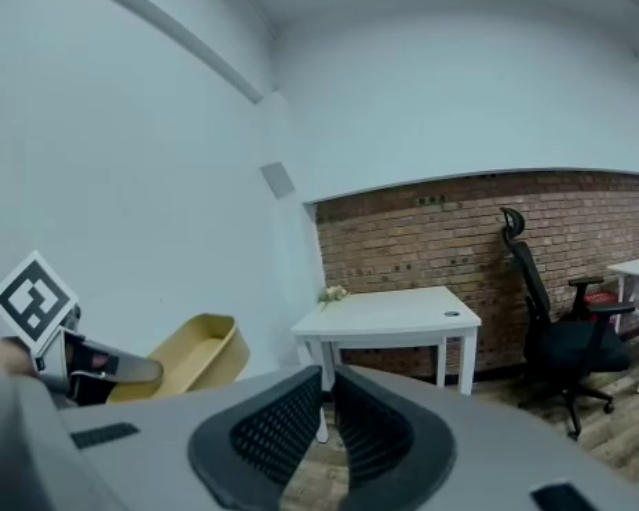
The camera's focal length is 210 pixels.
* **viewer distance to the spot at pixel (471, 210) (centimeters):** 111.7
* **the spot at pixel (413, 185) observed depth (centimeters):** 123.3
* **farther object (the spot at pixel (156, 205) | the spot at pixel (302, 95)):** spot at pixel (302, 95)
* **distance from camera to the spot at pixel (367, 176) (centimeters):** 118.3
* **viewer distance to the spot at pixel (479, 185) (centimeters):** 108.6
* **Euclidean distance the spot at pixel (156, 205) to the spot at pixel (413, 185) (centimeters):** 133.8
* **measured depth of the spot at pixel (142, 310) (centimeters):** 49.2
